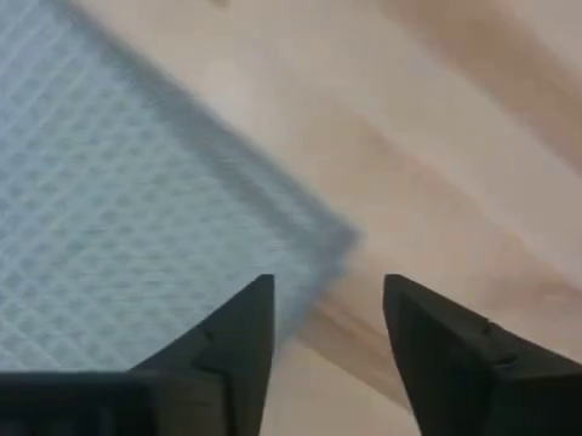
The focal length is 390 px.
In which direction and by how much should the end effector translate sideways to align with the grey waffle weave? 3.1 inches to the left
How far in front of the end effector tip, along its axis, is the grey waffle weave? 1.4 inches
